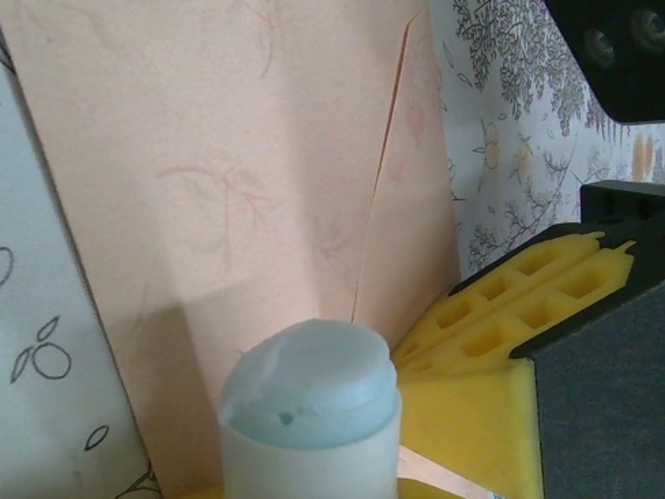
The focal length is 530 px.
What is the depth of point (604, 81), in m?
0.13
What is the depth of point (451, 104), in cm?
15.1
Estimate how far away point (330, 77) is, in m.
0.11
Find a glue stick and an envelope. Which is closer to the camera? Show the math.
Glue stick: at (311, 398), depth ≈ 5.8 cm
Envelope: at (244, 145), depth ≈ 9.3 cm
Depths: 5.8 < 9.3
Closer to the camera: glue stick
